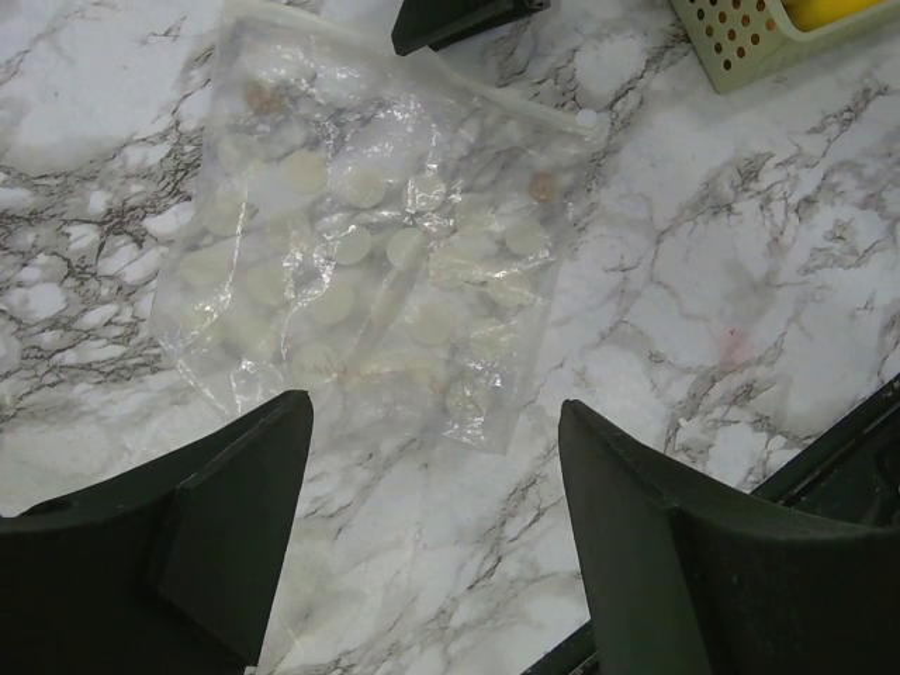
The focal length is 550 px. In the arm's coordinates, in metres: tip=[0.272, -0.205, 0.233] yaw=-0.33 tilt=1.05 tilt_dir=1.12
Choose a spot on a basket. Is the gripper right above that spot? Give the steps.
Basket: at (746, 41)
Where the gripper would land: (375, 426)
Gap right in the image ≈ 0.255 m
Gap up in the image ≈ 0.272 m
Image right, in the arm's axes = (cos(yaw), sin(yaw)) = (cos(-0.33), sin(-0.33)) = (0.946, -0.324)
Image up, in the arm's axes = (-sin(yaw), cos(yaw)) = (0.324, 0.946)
Move = gap right × image right + gap up × image up = 0.255 × (0.946, -0.324) + 0.272 × (0.324, 0.946) = (0.329, 0.175) m
Target = tip + move = (0.272, -0.205) + (0.329, 0.175) = (0.601, -0.030) m
Distance to move = √(0.329² + 0.175²) = 0.373 m
Lined up (within 0.02 m)? 0.373 ≥ 0.02, so no
